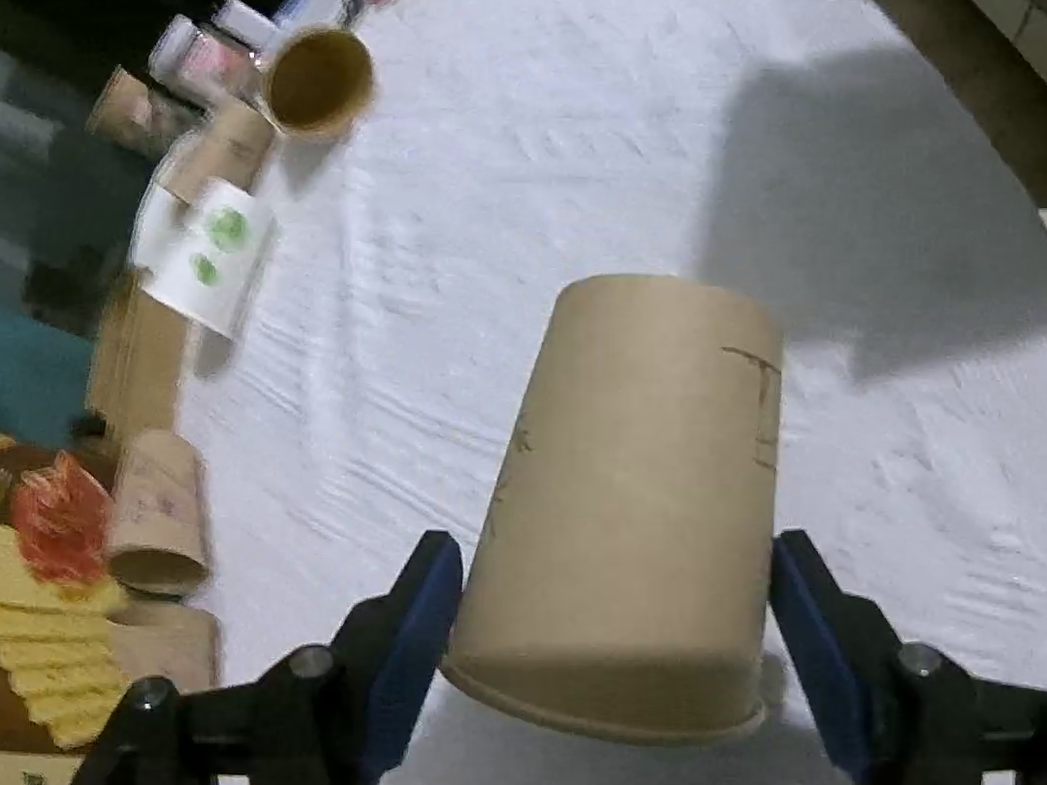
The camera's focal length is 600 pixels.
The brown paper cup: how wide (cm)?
5.4 cm

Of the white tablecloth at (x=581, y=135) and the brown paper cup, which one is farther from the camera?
the white tablecloth

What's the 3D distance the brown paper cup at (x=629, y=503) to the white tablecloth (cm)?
17.0 cm

